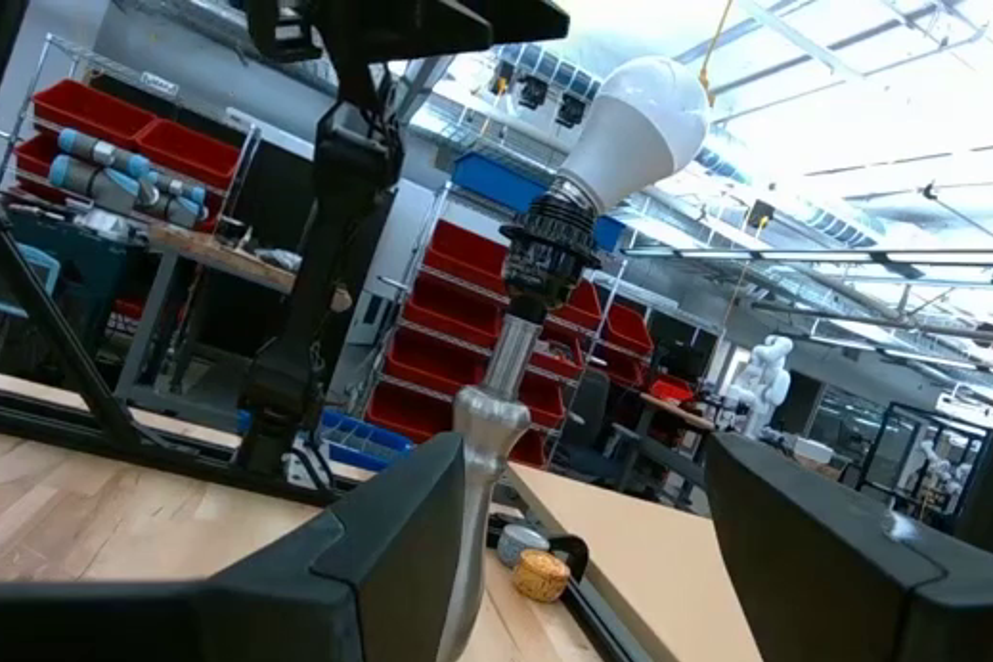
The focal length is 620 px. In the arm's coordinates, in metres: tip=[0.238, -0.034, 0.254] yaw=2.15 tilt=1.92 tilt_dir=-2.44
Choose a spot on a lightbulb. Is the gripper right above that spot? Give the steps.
Lightbulb: pixel (639, 117)
Where the gripper would land: below the picture
Gap right in the picture: about -0.004 m
Gap up in the picture: about 0.183 m
Picture right, in the arm's axes = (cos(yaw), sin(yaw)) = (cos(2.15), sin(2.15)) = (-0.547, 0.837)
Picture up, in the arm's axes = (-sin(yaw), cos(yaw)) = (-0.837, -0.547)
Move = gap right * picture right + gap up * picture up = -0.004 * (-0.547, 0.837) + 0.183 * (-0.837, -0.547) = (-0.151, -0.103) m
Target = tip + move = (0.238, -0.034) + (-0.151, -0.103) = (0.087, -0.137) m
Distance to move = sqrt((-0.151)^2 + (-0.103)^2) = 0.183 m
Lined up (within 0.02 m)? 0.183 >= 0.02, so no
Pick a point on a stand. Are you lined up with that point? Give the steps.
Stand: pixel (507, 383)
Where the gripper would land: below the picture
Gap right in the picture: about -0.021 m
Gap up in the picture: about 0.198 m
Picture right, in the arm's axes = (cos(yaw), sin(yaw)) = (cos(2.15), sin(2.15)) = (-0.547, 0.837)
Picture up, in the arm's axes = (-sin(yaw), cos(yaw)) = (-0.837, -0.547)
Move = gap right * picture right + gap up * picture up = -0.021 * (-0.547, 0.837) + 0.198 * (-0.837, -0.547) = (-0.154, -0.126) m
Target = tip + move = (0.238, -0.034) + (-0.154, -0.126) = (0.084, -0.160) m
Distance to move = sqrt((-0.154)^2 + (-0.126)^2) = 0.199 m
Lined up (within 0.02 m)? 0.199 >= 0.02, so no
